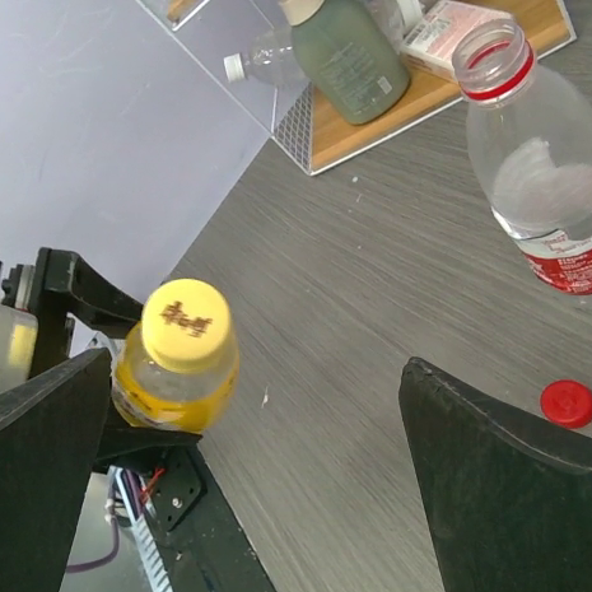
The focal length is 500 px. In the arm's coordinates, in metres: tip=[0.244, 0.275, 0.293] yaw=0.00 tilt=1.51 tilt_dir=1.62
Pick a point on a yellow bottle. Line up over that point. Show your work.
Yellow bottle: at (178, 362)
Going straight down, the gripper lands at: (533, 520)
Offset right in the picture ≈ -0.028 m
Offset up in the picture ≈ 0.009 m
Picture right, in the arm's axes = (cos(yaw), sin(yaw)) = (cos(0.00), sin(0.00)) = (1.000, 0.000)
Picture up, in the arm's axes = (-sin(yaw), cos(yaw)) = (0.000, 1.000)
Move = offset right × picture right + offset up × picture up = -0.028 × (1.000, 0.000) + 0.009 × (0.000, 1.000) = (-0.028, 0.009) m
Target = tip + move = (0.244, 0.275) + (-0.028, 0.009) = (0.216, 0.284) m
Distance to move = √((-0.028)² + 0.009²) = 0.029 m
Lined up before the move (within 0.02 m)? 0.029 ≥ 0.02, so no
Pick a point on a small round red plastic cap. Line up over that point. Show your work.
Small round red plastic cap: at (567, 401)
Going straight down, the gripper lands at: (533, 520)
Offset right in the picture ≈ 0.045 m
Offset up in the picture ≈ 0.066 m
Picture right, in the arm's axes = (cos(yaw), sin(yaw)) = (cos(0.00), sin(0.00)) = (1.000, 0.000)
Picture up, in the arm's axes = (-sin(yaw), cos(yaw)) = (0.000, 1.000)
Move = offset right × picture right + offset up × picture up = 0.045 × (1.000, 0.000) + 0.066 × (0.000, 1.000) = (0.045, 0.066) m
Target = tip + move = (0.244, 0.275) + (0.045, 0.066) = (0.289, 0.341) m
Distance to move = √(0.045² + 0.066²) = 0.080 m
Lined up before the move (within 0.02 m)? 0.080 ≥ 0.02, so no
